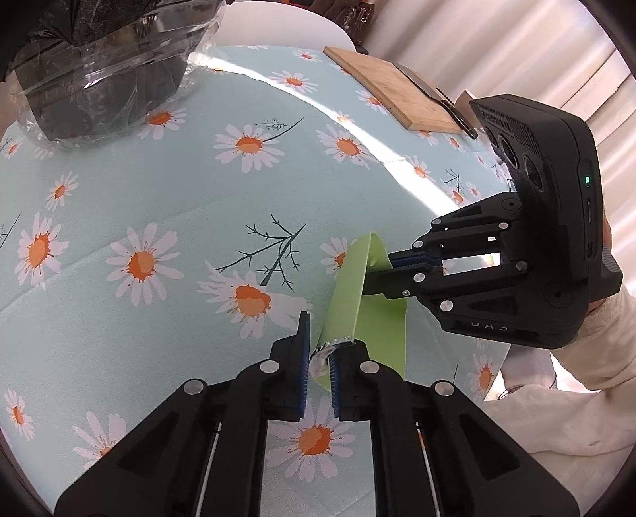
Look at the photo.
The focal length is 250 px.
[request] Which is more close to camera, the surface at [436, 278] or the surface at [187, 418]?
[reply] Going with the surface at [187, 418].
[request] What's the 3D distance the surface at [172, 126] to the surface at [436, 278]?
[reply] Around 24.1 centimeters.
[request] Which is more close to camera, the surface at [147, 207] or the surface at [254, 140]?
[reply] The surface at [147, 207], it seems.
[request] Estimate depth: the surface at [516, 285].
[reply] 9.4 centimeters, roughly.
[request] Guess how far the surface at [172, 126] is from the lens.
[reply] That's 17.0 centimeters.
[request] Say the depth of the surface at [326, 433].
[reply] 12.7 centimeters, roughly.
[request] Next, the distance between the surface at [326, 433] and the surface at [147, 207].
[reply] Straight line: 19.2 centimeters.
